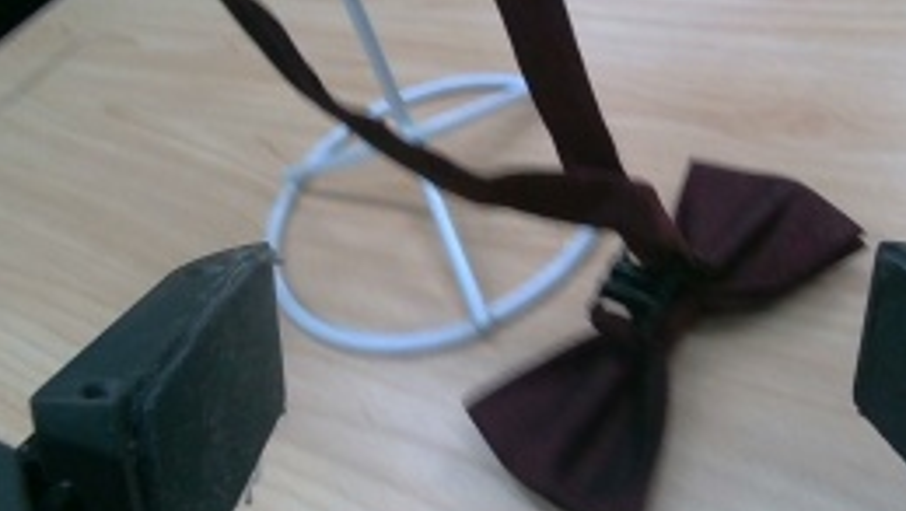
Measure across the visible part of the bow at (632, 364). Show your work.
True size: about 11.4 cm
Opposite edges: (535, 488), (779, 181)
Size in the image = sqrt((779 - 535)^2 + (488 - 181)^2) = 392 px
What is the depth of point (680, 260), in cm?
20.9
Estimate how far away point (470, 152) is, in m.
0.298
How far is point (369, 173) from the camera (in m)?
0.306
